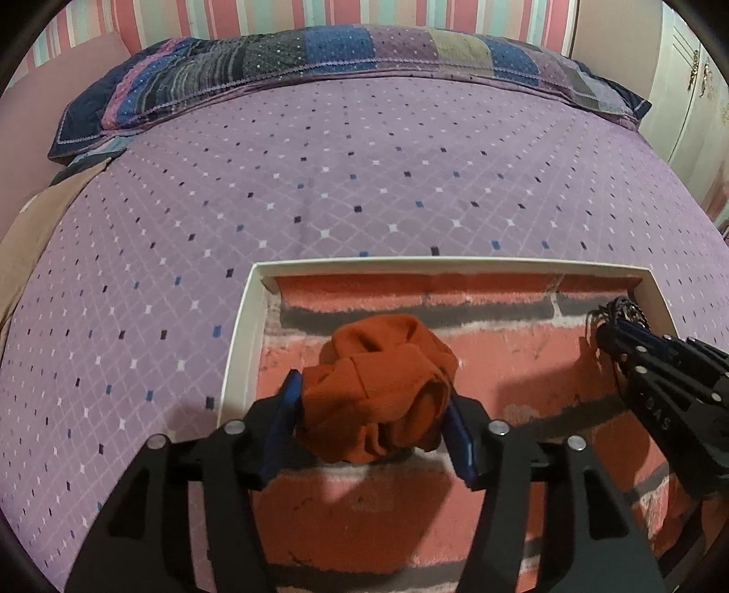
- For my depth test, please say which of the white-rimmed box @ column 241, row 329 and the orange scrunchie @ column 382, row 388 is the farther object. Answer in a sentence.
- When the white-rimmed box @ column 241, row 329 and the orange scrunchie @ column 382, row 388 are compared by camera distance, the farther is the white-rimmed box.
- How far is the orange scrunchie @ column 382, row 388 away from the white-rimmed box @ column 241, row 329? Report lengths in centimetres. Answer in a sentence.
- From the orange scrunchie @ column 382, row 388 to the white-rimmed box @ column 241, row 329 it is 9.1 centimetres.
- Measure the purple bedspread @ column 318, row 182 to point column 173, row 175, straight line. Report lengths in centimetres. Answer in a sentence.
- A string stretched from the purple bedspread @ column 318, row 182 to point column 173, row 175 would measure 23.8 centimetres.
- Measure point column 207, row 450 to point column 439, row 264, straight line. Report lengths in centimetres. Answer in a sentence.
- Point column 207, row 450 and point column 439, row 264 are 15.0 centimetres apart.
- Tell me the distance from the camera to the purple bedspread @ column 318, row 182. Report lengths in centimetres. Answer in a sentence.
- The distance from the camera to the purple bedspread @ column 318, row 182 is 26.1 centimetres.
